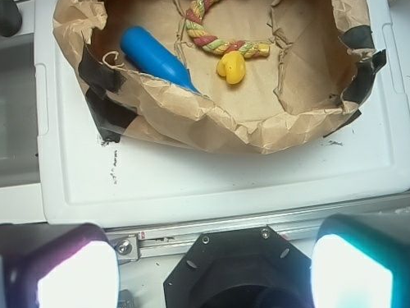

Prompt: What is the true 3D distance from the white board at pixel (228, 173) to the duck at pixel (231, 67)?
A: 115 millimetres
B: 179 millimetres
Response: A

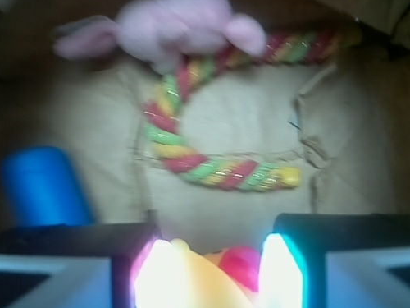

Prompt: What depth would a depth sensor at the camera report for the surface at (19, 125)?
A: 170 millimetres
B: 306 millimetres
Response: A

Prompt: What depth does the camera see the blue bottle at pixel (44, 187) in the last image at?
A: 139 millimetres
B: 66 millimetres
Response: A

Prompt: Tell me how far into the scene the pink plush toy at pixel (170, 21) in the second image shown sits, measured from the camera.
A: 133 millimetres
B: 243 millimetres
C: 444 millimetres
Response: A

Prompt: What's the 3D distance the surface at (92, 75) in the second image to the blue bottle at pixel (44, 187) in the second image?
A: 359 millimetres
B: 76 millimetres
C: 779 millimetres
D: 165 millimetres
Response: B

